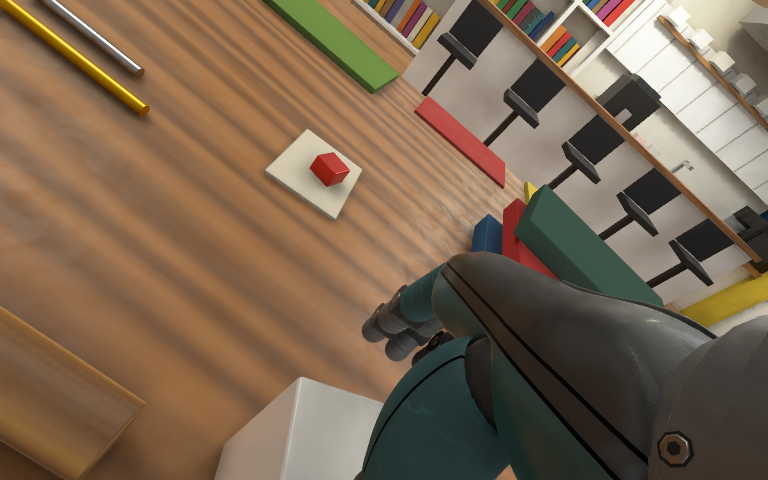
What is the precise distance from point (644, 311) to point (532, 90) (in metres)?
3.35

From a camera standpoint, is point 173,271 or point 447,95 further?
point 447,95

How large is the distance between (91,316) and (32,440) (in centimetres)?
8.2

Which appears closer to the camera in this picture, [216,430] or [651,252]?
[216,430]

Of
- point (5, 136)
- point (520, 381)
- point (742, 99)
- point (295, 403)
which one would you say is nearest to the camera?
point (520, 381)

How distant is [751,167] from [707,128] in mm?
746

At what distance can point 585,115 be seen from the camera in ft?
10.85

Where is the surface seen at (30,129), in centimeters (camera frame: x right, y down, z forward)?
(-25.7, -8.0, 27.8)

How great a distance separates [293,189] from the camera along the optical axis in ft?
1.33

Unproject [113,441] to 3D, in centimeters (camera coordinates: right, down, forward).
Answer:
(-13.1, 9.8, 18.5)

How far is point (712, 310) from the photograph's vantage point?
442.7cm

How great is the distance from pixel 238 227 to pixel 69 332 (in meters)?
0.14

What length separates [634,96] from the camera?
3.76 metres

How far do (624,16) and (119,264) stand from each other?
5281 millimetres

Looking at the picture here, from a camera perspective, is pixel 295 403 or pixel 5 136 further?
pixel 5 136

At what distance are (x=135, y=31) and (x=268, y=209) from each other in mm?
263

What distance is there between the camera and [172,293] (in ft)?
0.87

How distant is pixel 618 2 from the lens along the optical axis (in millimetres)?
4046

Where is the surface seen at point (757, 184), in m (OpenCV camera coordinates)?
(4.546, -0.675, 4.658)

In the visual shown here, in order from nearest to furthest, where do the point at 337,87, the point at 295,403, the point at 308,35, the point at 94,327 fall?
the point at 295,403 < the point at 94,327 < the point at 337,87 < the point at 308,35

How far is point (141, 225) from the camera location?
0.28 m

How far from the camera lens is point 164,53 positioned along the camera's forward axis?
1.409 ft

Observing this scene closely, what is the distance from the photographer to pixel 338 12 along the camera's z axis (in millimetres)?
4022
